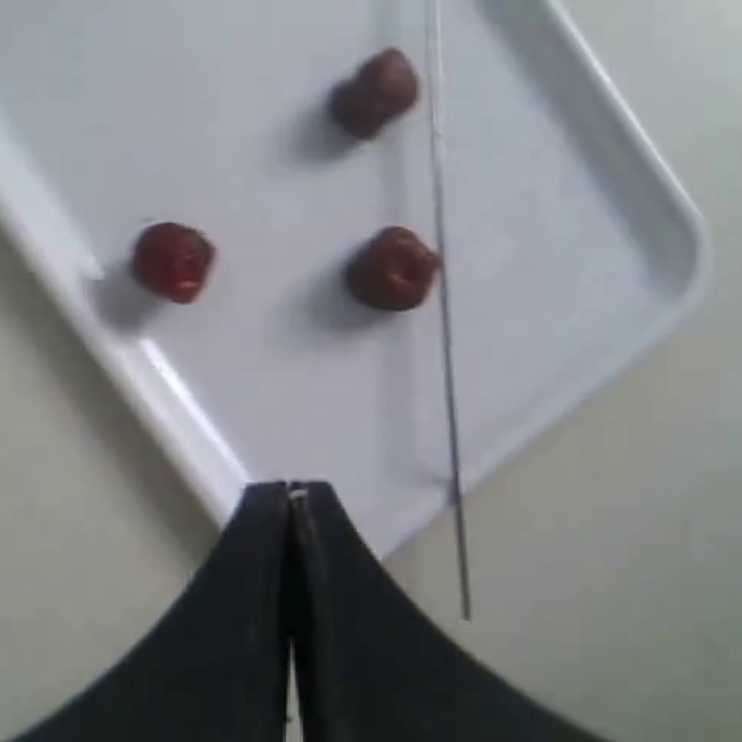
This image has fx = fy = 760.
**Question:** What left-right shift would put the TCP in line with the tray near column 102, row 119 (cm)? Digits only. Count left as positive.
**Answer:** 6.0

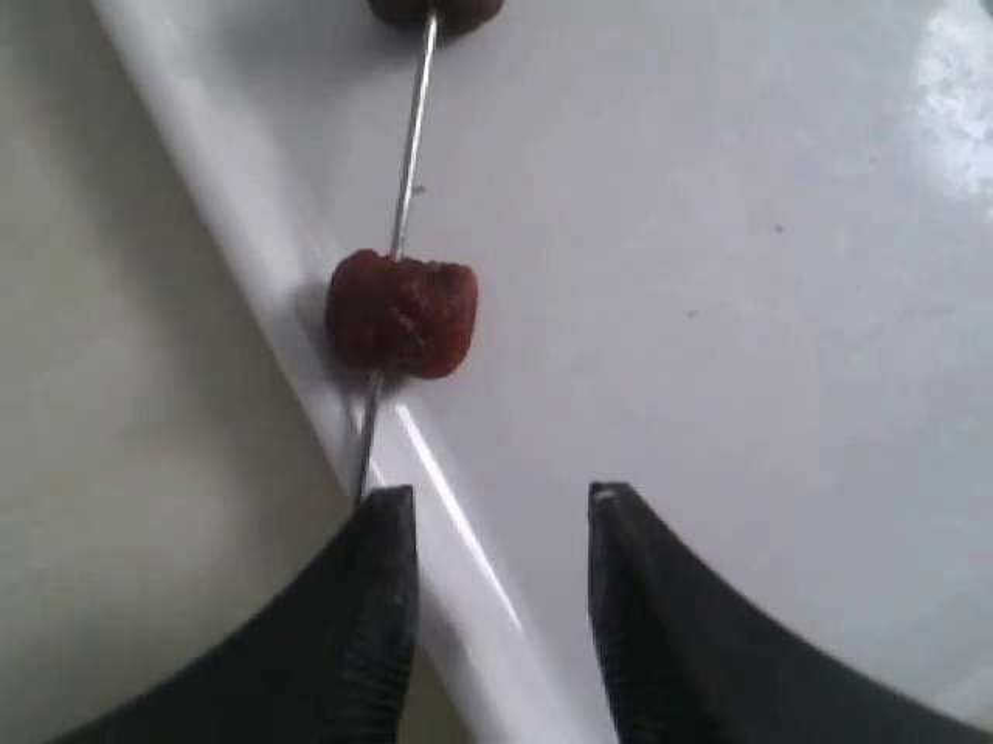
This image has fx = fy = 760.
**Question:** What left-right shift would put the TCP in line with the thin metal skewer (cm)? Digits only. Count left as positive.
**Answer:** 1.7

